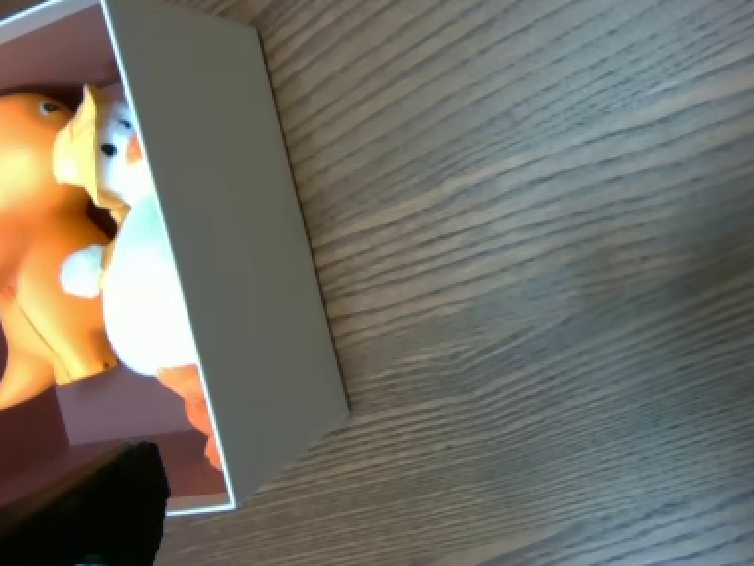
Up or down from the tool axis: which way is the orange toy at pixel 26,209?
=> down
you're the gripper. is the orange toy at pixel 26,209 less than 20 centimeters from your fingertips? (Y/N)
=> N
